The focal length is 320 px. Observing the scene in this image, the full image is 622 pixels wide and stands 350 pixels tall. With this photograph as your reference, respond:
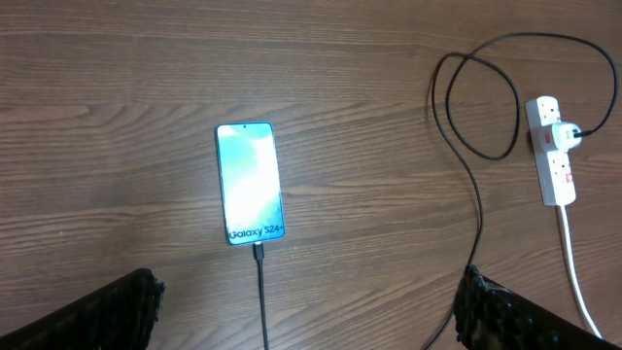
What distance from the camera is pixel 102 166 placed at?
368 millimetres

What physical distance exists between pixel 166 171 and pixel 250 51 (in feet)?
0.66

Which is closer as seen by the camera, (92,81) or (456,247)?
(92,81)

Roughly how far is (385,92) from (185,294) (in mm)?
408

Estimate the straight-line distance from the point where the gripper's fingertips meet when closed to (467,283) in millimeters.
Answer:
48

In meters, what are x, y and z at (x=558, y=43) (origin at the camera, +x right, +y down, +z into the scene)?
(0.523, -0.281, 0.663)

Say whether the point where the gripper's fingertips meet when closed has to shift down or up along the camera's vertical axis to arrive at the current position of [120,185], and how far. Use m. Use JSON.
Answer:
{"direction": "up", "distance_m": 0.022}

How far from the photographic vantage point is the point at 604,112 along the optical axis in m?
0.69

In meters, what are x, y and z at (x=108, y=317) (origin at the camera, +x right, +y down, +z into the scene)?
(-0.048, 0.034, 0.074)

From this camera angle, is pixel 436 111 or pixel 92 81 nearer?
pixel 92 81

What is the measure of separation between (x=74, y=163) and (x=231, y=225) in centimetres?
19.2

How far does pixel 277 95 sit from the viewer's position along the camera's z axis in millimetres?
447

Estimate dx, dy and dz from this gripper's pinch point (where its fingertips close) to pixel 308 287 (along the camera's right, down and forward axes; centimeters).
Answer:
(-0.4, 12.0, 34.0)

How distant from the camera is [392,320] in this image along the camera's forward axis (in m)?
0.47

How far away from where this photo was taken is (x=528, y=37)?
0.63 meters

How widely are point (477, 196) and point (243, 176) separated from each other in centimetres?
40.0

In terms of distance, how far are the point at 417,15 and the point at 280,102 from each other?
30.5 cm

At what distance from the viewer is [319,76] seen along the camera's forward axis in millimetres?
472

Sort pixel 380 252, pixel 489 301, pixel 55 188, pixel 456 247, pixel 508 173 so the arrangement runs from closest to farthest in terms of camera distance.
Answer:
pixel 489 301 → pixel 55 188 → pixel 380 252 → pixel 456 247 → pixel 508 173

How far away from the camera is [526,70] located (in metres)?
0.62

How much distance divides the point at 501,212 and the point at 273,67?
46.5 centimetres

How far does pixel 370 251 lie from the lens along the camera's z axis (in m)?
0.47

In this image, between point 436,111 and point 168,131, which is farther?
point 436,111

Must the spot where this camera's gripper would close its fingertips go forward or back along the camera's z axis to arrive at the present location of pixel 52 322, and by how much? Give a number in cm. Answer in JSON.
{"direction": "back", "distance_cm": 3.3}

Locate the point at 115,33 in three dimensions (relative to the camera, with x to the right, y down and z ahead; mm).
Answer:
(-243, -176, 386)

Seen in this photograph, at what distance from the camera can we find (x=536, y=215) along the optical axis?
59.2 cm

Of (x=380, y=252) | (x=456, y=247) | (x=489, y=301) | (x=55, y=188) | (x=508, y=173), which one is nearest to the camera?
(x=489, y=301)
